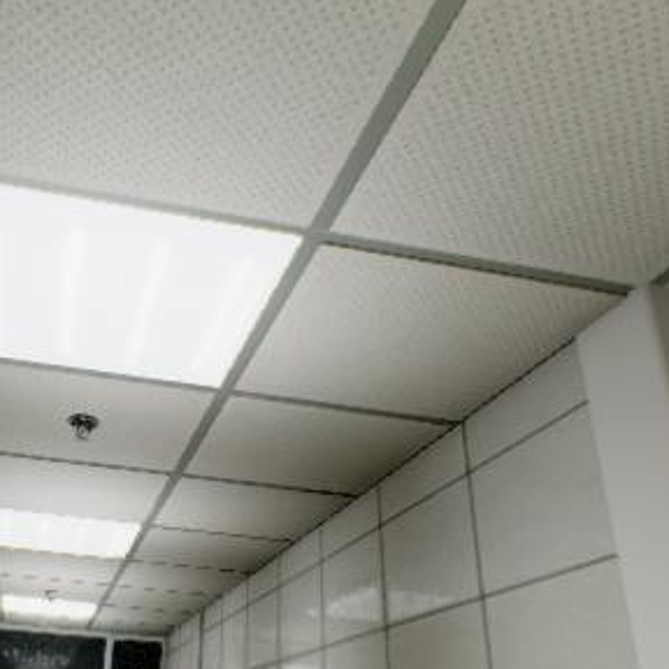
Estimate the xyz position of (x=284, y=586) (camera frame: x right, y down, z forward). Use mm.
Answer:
(-355, 1705, 4911)

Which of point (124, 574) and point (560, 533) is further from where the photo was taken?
point (124, 574)

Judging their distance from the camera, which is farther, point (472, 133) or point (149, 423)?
point (149, 423)

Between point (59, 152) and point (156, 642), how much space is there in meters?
8.27

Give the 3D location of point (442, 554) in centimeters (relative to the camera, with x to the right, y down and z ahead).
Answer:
(42, 92, 315)

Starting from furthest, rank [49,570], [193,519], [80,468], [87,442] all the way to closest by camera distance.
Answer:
1. [49,570]
2. [193,519]
3. [80,468]
4. [87,442]

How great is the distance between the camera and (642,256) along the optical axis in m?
2.25

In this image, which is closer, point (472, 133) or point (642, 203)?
point (472, 133)

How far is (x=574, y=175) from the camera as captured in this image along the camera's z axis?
195cm

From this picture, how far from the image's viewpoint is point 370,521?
12.6ft

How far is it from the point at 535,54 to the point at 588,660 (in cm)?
169

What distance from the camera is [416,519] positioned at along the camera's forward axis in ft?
11.2

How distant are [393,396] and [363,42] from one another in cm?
161

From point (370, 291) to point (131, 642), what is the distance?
7.79 m

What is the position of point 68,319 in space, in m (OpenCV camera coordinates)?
(-0.89, -0.05, 2.36)

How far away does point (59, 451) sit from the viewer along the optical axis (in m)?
3.36

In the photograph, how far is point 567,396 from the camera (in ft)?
8.63

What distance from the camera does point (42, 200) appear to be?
1.86 meters

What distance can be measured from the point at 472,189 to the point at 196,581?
481 centimetres

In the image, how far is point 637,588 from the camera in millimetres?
2157

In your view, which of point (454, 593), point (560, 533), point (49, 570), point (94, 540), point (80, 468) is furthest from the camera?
point (49, 570)

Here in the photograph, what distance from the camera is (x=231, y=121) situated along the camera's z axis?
170 cm

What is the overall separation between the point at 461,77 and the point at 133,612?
6.85 m
